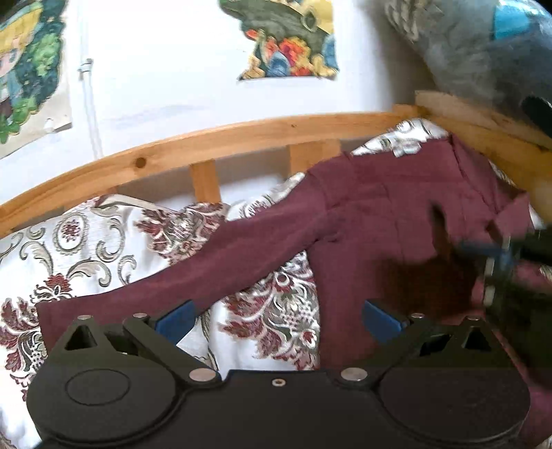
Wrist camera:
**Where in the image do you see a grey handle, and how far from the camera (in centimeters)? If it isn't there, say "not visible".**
not visible

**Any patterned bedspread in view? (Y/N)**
Y.

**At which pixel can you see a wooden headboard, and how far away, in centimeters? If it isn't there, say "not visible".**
<214, 145>, 42.1 cm

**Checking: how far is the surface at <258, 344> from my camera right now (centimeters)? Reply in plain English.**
The camera sees the surface at <258, 344> at a depth of 25.5 cm.

